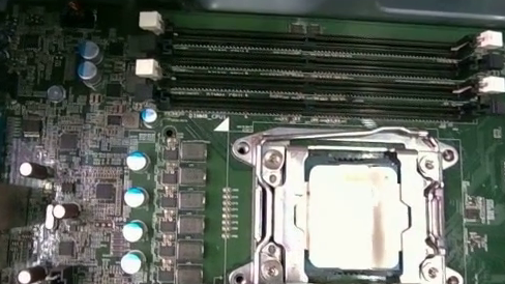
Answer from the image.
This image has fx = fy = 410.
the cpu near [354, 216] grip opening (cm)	4.4
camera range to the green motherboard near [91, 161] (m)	0.177
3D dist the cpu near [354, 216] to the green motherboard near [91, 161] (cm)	11.5
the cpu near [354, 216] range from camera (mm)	174
